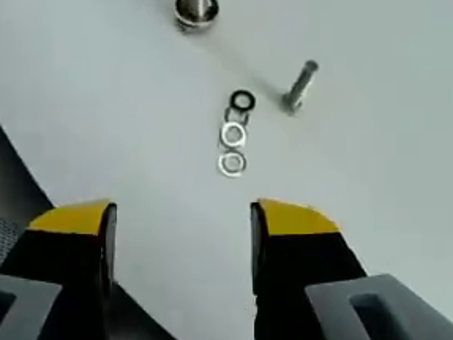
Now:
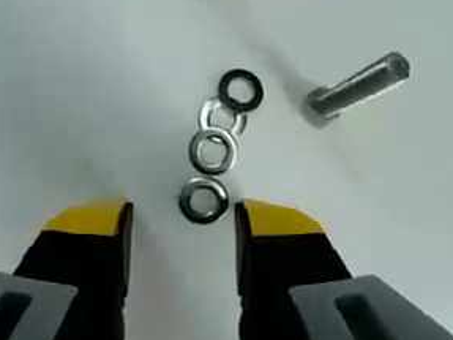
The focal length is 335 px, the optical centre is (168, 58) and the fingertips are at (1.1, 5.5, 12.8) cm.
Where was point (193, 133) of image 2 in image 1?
[219, 128]
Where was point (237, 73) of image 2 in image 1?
[238, 92]
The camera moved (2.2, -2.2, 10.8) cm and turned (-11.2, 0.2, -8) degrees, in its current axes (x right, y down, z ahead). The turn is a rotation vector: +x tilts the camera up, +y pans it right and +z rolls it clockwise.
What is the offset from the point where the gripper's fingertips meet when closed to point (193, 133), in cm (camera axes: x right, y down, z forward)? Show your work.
In image 1: (219, 128)
Lens distortion: small
Corrected for the turn = (219, 128) rotated by (11.2, -0.2, 8) degrees = (211, 68)
Disparity in y = 68 - 133 = -65 px
Pixels from centre = 68 - 58 = 10 px
Depth = (focal length × move down - pixels from centre × move ahead) / disparity = (335 × (-2.2) - 10 × 10.8) / (-65) = (-737 - 108) / (-65) = -845 / (-65) = 13.0 cm
Right of the camera = (x - centre x) × depth / focal length = (193 - 168) × 13.0 / 335 = 1.0 cm
Down from the camera = (y - centre y) × depth / focal length = (133 - 58) × 13.0 / 335 = 2.9 cm
From the fingertips = (right, down, depth) - fingertips = (1.0, 2.9, 13.0) - (1.1, 5.5, 12.8) = (-0.1, -2.6, 0.2) cm
Between the fingers? no
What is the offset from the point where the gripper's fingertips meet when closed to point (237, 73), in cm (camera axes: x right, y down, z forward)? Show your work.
In image 1: (238, 92)
Lens distortion: small
Corrected for the turn = (238, 92) rotated by (11.2, -0.2, 8) degrees = (236, 36)
Disparity in y = 36 - 73 = -37 px
Pixels from centre = 36 - 58 = -22 px
Depth = (focal length × move down - pixels from centre × move ahead) / disparity = (335 × (-2.2) - (-22) × 10.8) / (-37) = (-737 - (-237.6)) / (-37) = -499.4 / (-37) = 13.5 cm
Right of the camera = (x - centre x) × depth / focal length = (237 - 168) × 13.5 / 335 = 2.8 cm
Down from the camera = (y - centre y) × depth / focal length = (73 - 58) × 13.5 / 335 = 0.6 cm
From the fingertips = (right, down, depth) - fingertips = (2.8, 0.6, 13.5) - (1.1, 5.5, 12.8) = (1.7, -4.9, 0.7) cm
Between the fingers? no
